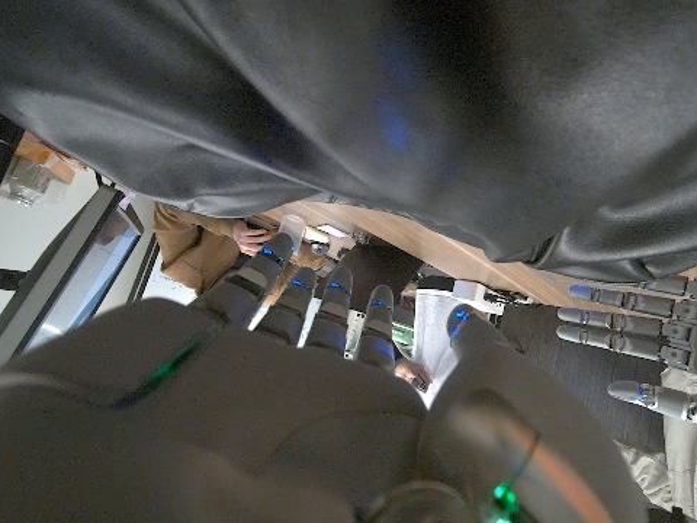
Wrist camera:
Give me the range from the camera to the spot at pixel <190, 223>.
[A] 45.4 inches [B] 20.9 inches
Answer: A
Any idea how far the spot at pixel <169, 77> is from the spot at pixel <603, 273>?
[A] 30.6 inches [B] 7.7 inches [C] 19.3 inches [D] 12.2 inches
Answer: D
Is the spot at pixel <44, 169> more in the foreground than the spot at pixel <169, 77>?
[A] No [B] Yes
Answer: A
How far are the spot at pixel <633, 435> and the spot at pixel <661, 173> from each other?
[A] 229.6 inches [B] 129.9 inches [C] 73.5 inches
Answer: C
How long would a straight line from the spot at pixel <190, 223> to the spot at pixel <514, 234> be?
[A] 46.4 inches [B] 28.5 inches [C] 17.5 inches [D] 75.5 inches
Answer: A
